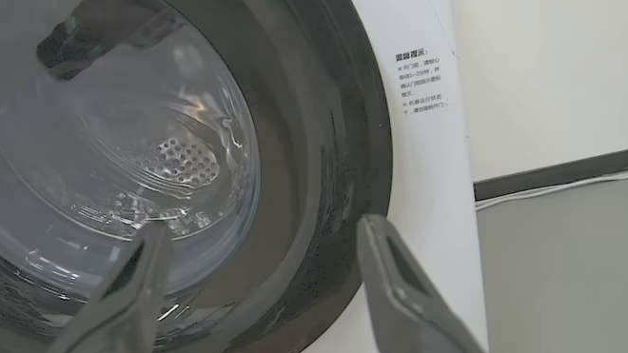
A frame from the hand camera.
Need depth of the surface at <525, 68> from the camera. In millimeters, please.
About 945 mm
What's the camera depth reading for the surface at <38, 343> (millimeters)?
About 422 mm
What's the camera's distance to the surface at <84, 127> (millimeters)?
About 397 mm
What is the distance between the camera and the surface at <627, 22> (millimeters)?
About 923 mm
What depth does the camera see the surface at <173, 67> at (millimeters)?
About 361 mm
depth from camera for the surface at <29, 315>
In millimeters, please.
About 432 mm
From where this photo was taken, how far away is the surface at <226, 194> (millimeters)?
About 405 mm
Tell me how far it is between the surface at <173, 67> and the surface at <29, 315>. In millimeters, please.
About 295 mm
